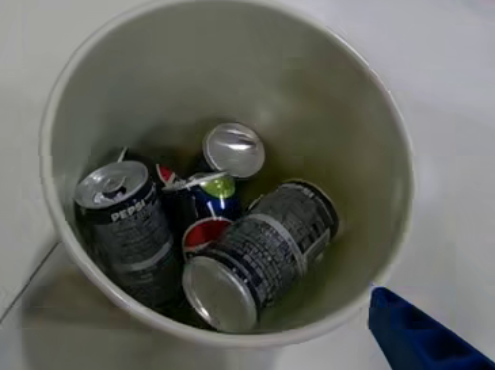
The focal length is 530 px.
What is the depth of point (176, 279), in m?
0.348
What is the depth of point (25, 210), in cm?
49.0
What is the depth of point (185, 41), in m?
0.352
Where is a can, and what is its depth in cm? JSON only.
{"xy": [258, 259], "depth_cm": 30.7}
